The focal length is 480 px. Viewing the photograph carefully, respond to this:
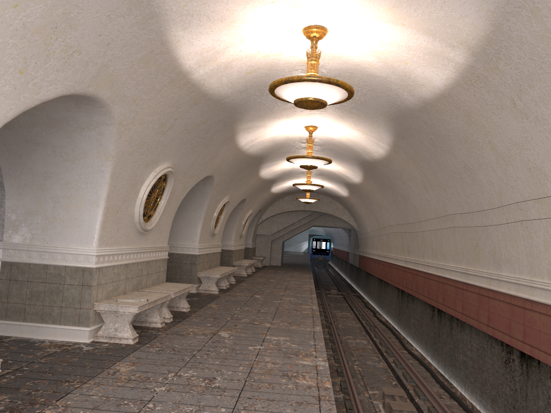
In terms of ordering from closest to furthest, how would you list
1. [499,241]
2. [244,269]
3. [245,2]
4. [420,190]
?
1. [245,2]
2. [499,241]
3. [420,190]
4. [244,269]

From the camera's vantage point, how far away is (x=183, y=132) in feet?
24.7

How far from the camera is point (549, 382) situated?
18.3 ft

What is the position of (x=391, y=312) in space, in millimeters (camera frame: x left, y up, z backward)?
(-3805, -3470, -15659)

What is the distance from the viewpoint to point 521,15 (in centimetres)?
393

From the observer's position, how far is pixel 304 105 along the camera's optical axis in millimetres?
5535

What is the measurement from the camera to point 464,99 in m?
5.80

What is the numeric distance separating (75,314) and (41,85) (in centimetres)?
335

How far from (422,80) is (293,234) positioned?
69.7 feet

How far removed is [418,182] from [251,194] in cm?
824

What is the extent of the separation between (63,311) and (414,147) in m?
6.31

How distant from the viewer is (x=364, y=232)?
22.4 meters

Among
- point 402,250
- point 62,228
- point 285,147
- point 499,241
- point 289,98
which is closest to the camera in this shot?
point 289,98

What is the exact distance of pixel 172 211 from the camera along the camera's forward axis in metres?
9.46

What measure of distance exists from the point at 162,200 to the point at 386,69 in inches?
174

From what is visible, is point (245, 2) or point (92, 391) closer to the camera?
point (92, 391)

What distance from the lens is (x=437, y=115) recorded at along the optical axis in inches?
267

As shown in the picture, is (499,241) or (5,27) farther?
(499,241)

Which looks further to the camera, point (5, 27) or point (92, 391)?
point (92, 391)

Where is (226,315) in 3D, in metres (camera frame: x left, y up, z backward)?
(0.93, -2.07, -9.07)

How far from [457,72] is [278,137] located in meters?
6.17

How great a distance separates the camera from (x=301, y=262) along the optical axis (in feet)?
109

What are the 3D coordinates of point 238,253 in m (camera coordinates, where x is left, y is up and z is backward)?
(1.52, -1.93, -19.74)
